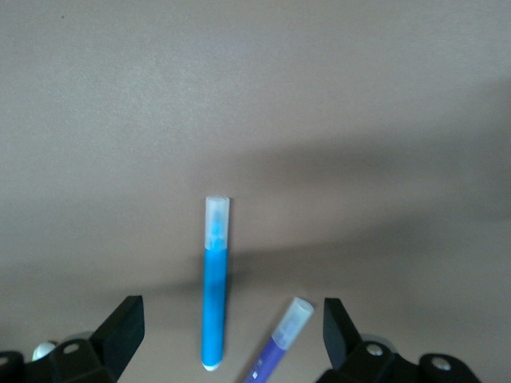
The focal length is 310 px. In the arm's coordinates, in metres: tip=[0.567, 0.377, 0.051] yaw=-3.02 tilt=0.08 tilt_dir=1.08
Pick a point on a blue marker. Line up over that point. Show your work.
Blue marker: at (214, 303)
Spot straight below the gripper: (245, 260)
Gap right in the picture ≈ -0.023 m
Gap up in the picture ≈ -0.028 m
Picture right, in the arm's axes = (cos(yaw), sin(yaw)) = (cos(-3.02), sin(-3.02)) = (-0.993, -0.121)
Picture up, in the arm's axes = (-sin(yaw), cos(yaw)) = (0.121, -0.993)
Move = gap right · picture right + gap up · picture up = -0.023 · (-0.993, -0.121) + (-0.028) · (0.121, -0.993) = (0.019, 0.031) m
New position = tip + move = (0.567, 0.377) + (0.019, 0.031) = (0.586, 0.408) m
Length of the move = √(0.019² + 0.031²) = 0.036 m
Lined up before moving (within 0.02 m)? 0.036 ≥ 0.02, so no
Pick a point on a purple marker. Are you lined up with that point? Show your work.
Purple marker: at (279, 346)
Spot straight below the gripper: (245, 260)
Gap right in the picture ≈ 0.024 m
Gap up in the picture ≈ -0.064 m
Picture right, in the arm's axes = (cos(yaw), sin(yaw)) = (cos(-3.02), sin(-3.02)) = (-0.993, -0.121)
Picture up, in the arm's axes = (-sin(yaw), cos(yaw)) = (0.121, -0.993)
Move = gap right · picture right + gap up · picture up = 0.024 · (-0.993, -0.121) + (-0.064) · (0.121, -0.993) = (-0.032, 0.061) m
New position = tip + move = (0.567, 0.377) + (-0.032, 0.061) = (0.535, 0.438) m
Length of the move = √((-0.032)² + 0.061²) = 0.069 m
Lined up (within 0.02 m)? 0.069 ≥ 0.02, so no
